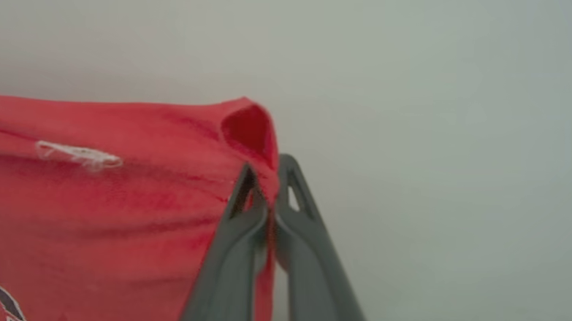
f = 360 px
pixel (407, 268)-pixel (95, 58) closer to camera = pixel (95, 58)
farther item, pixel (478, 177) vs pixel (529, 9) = pixel (478, 177)
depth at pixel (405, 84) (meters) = 0.194
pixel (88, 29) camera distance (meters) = 0.197
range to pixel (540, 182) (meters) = 0.217
